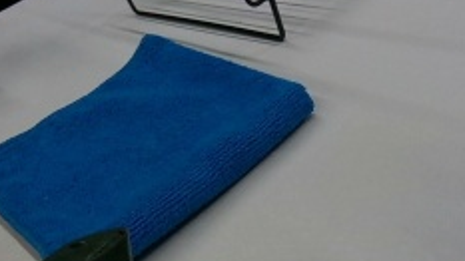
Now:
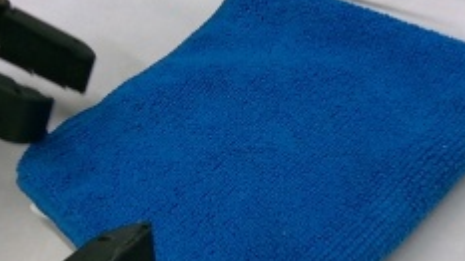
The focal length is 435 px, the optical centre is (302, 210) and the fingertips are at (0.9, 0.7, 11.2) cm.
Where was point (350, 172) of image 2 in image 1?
[183, 157]
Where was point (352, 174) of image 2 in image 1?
[184, 158]
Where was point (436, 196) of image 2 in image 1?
[232, 167]
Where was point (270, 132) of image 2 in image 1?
[143, 138]
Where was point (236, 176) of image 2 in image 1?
[115, 166]
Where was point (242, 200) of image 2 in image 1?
[115, 179]
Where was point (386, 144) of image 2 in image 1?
[209, 139]
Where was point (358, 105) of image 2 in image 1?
[201, 118]
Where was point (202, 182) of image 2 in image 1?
[93, 171]
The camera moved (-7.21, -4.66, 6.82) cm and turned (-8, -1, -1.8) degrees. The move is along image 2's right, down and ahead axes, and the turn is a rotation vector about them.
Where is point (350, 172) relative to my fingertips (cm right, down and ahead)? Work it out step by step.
In image 1: (183, 157)
Lens distortion: small
Corrected for the turn = (183, 157) rotated by (8, 1, 1.8) degrees = (191, 91)
Parallax in x = 191 − 350 = -159 px
Pixels from centre = 191 − 302 = -111 px
Depth = (focal length × move right − pixels from centre × move ahead) / parallax = (435 × (-7.21) − (-111) × 6.82) / (-159) = (-3136.35 − (-757.02)) / (-159) = -2379.33 / (-159) = 15.0 cm
Right of the camera = (x − centre x) × depth / focal length = (350 − 302) × 15.0 / 435 = 1.7 cm
Down from the camera = (y − centre y) × depth / focal length = (172 − 210) × 15.0 / 435 = -1.3 cm
From the fingertips = (right, down, depth) − fingertips = (1.7, -1.3, 15.0) − (0.9, 0.7, 11.2) = (0.8, -2.0, 3.8) cm
Between the fingers? no
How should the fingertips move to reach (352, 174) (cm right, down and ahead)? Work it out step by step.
In image 1: (184, 158)
Lens distortion: small
Corrected for the turn = (184, 158) rotated by (8, 1, 1.8) degrees = (192, 92)
Parallax in x = 192 − 352 = -160 px
Pixels from centre = 192 − 302 = -110 px
Depth = (focal length × move right − pixels from centre × move ahead) / parallax = (435 × (-7.21) − (-110) × 6.82) / (-160) = (-3136.35 − (-750.2)) / (-160) = -2386.15 / (-160) = 14.9 cm
Right of the camera = (x − centre x) × depth / focal length = (352 − 302) × 14.9 / 435 = 1.7 cm
Down from the camera = (y − centre y) × depth / focal length = (174 − 210) × 14.9 / 435 = -1.2 cm
From the fingertips = (right, down, depth) − fingertips = (1.7, -1.2, 14.9) − (0.9, 0.7, 11.2) = (0.8, -1.9, 3.7) cm
Between the fingers? no
